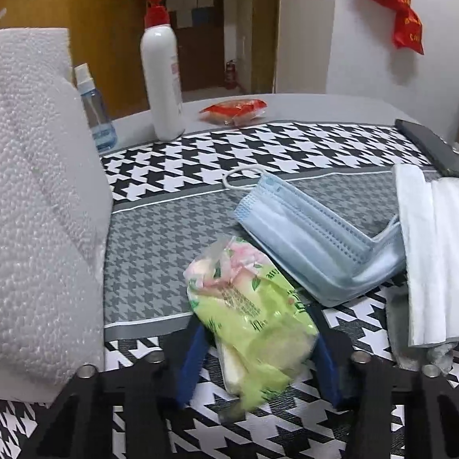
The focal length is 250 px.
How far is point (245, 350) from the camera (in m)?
0.09
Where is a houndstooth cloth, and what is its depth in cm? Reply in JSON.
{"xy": [295, 427], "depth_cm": 9.0}
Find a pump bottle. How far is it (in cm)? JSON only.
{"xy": [162, 77], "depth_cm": 20.2}
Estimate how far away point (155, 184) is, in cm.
20.7
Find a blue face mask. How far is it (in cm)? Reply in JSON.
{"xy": [311, 240], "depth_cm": 12.8}
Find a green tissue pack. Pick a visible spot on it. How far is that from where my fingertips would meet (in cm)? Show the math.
Where the fingertips would meet: at (256, 310), depth ≈ 13.1 cm
Green tissue pack: at (252, 320), depth ≈ 9.7 cm
Forward = object depth − fingertip depth = 9.7 − 13.1 = -3.4 cm
Right of the fingertips ≈ -0.2 cm
Down from the fingertips ≈ -0.5 cm
Total distance = √(forward² + right² + down²) = √((-3.4)² + (-0.2)² + (-0.5)²) = 3.4 cm
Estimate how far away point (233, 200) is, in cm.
18.9
